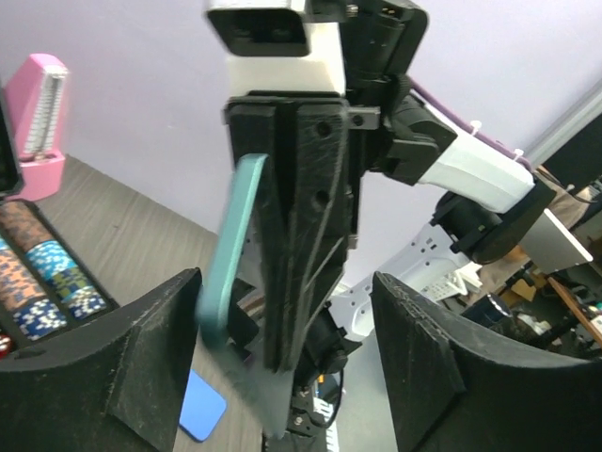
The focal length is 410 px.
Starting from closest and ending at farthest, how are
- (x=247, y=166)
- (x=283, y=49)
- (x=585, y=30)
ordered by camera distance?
1. (x=247, y=166)
2. (x=283, y=49)
3. (x=585, y=30)

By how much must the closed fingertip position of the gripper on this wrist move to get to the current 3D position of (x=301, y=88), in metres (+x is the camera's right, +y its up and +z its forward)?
(0.006, 0.087, 0.055)

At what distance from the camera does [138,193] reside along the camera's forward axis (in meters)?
0.760

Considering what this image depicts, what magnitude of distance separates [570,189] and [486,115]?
326 millimetres

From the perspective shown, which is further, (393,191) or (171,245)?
(393,191)

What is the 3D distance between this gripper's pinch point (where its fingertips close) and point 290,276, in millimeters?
41

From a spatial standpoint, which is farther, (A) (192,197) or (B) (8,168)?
(A) (192,197)

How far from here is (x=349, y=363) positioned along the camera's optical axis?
2.555ft

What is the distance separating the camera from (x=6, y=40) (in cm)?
62.9

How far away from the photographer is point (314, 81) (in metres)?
0.201

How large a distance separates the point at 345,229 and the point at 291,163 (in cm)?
5.1

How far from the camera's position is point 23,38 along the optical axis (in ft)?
2.067

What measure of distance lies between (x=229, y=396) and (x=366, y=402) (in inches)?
11.15

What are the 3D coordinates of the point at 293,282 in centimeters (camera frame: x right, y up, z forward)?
(-0.3, -2.6, 19.0)

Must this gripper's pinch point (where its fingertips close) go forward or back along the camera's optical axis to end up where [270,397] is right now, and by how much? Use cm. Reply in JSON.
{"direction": "forward", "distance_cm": 2.6}

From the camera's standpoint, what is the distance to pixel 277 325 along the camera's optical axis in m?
0.187

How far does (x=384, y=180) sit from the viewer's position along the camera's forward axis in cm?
82.2

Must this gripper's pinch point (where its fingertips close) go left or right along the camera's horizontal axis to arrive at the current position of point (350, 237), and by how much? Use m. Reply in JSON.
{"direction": "right", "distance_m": 0.036}

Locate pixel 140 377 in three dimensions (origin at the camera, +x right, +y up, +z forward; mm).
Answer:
(-36, -33, 89)

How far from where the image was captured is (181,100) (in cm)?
70.4

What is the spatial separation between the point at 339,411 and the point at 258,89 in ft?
1.985

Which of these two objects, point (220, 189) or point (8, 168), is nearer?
point (8, 168)

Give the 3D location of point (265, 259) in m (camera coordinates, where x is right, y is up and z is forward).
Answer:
(-0.017, -0.016, 0.194)

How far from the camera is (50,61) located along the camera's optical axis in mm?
509

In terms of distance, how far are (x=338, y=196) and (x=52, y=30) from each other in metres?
0.655

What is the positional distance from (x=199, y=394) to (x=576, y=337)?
10.720 ft

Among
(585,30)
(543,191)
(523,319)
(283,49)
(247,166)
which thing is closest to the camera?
(247,166)
